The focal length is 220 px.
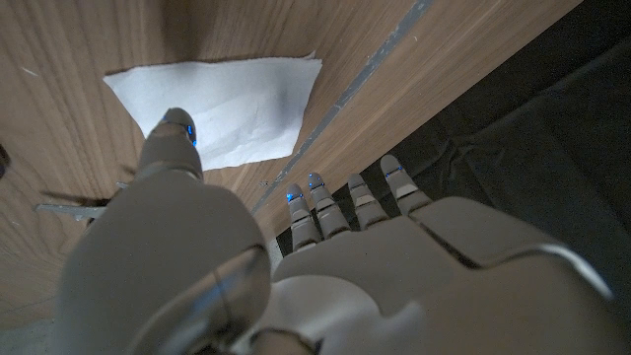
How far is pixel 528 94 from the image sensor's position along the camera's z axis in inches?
12.70

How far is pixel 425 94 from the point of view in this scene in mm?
332

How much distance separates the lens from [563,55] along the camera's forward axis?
29.4 cm

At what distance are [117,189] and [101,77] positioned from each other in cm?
14.6

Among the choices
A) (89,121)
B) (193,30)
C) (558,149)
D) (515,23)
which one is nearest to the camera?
(193,30)

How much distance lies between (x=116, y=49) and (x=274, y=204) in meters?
0.399

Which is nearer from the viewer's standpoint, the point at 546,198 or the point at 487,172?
the point at 546,198

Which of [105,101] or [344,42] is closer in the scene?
[105,101]

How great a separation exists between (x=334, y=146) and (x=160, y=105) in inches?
9.87

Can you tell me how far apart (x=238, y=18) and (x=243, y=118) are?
8.5 centimetres

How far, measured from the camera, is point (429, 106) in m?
0.373

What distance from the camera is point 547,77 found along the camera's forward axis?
1.007 ft

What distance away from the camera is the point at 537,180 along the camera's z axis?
0.325 meters

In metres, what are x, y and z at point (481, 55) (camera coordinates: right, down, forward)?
(0.233, -0.160, 0.299)

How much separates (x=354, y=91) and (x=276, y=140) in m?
0.106

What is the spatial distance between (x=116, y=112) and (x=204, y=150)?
7.8cm

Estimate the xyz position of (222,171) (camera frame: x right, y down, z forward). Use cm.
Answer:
(-11.8, -1.5, 29.3)

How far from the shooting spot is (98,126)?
0.168 metres

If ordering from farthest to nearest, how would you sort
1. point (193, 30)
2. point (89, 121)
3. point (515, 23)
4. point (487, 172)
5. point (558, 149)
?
1. point (487, 172)
2. point (558, 149)
3. point (515, 23)
4. point (89, 121)
5. point (193, 30)

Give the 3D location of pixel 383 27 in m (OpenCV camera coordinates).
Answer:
(0.064, -0.126, 0.193)

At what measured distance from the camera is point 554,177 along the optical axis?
31.1cm

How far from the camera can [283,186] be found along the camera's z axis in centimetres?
43.6
